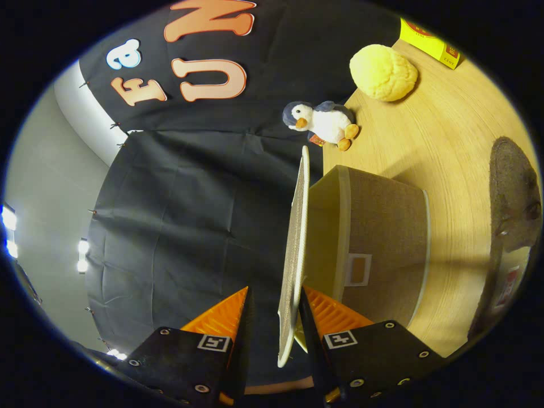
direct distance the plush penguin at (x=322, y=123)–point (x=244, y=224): 624 mm
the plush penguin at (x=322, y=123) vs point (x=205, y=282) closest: the plush penguin at (x=322, y=123)
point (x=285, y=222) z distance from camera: 905 mm
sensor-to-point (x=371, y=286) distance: 162 mm
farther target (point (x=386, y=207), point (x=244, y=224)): point (x=244, y=224)
